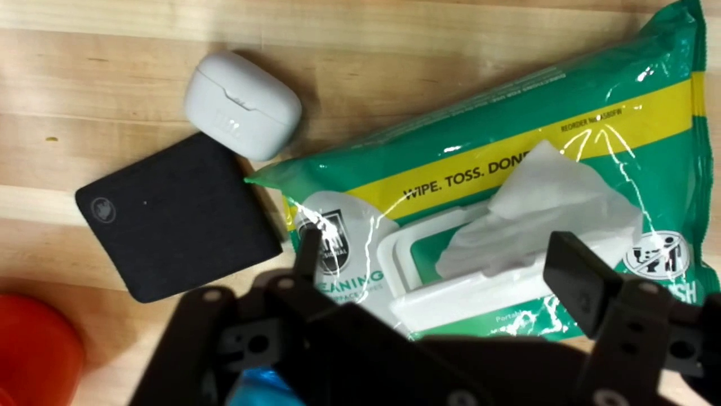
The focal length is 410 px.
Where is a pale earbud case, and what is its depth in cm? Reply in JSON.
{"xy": [243, 104], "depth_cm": 22.4}
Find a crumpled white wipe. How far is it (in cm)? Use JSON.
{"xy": [524, 225], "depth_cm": 18.3}
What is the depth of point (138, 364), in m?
0.342
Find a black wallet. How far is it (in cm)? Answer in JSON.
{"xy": [179, 219], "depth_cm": 26.7}
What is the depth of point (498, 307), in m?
0.190
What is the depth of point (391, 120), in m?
0.248
